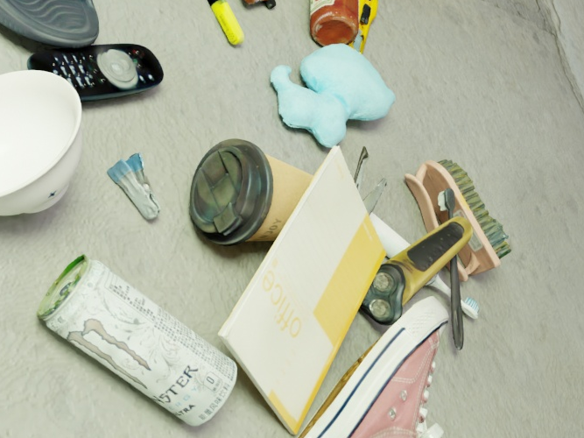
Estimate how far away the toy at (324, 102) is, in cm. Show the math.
Opposite edges: (282, 122), (375, 67)
Real size across the line of sight ≈ 12.0 cm
Apparent size = √((375 − 282)² + (122 − 67)²) = 108 px
Focal length ≈ 800 px
Depth = focal length × real size ÷ apparent size = 800 × 12.0 ÷ 108 = 88.9 cm
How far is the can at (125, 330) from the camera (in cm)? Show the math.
Opposite edges: (55, 280), (223, 405)
Real size across the line of sight ≈ 15.3 cm
Apparent size = √((223 − 55)² + (405 − 280)²) = 209 px
Depth = focal length × real size ÷ apparent size = 800 × 15.3 ÷ 209 = 58.6 cm
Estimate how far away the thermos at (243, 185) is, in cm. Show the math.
Opposite edges: (194, 172), (286, 221)
Real size across the line of sight ≈ 9.4 cm
Apparent size = √((286 − 194)² + (221 − 172)²) = 104 px
Depth = focal length × real size ÷ apparent size = 800 × 9.4 ÷ 104 = 72.3 cm
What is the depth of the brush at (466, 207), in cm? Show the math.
Opposite edges: (422, 163), (491, 269)
Real size across the line of sight ≈ 14.8 cm
Apparent size = √((491 − 422)² + (269 − 163)²) = 126 px
Depth = focal length × real size ÷ apparent size = 800 × 14.8 ÷ 126 = 94.0 cm
